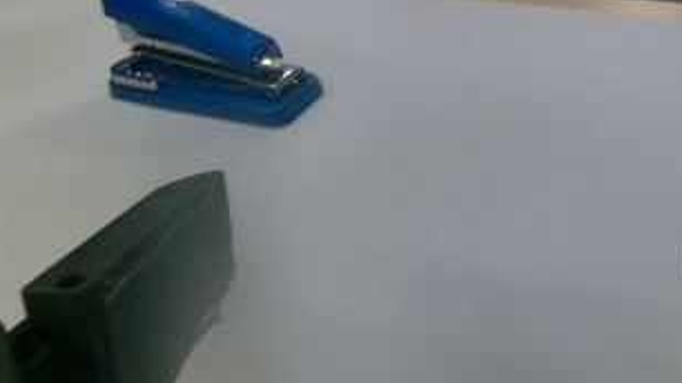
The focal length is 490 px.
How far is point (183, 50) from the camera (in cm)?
28.4
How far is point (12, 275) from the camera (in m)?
0.189
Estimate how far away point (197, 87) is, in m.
0.282
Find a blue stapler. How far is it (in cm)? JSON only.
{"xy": [206, 67], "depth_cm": 27.7}
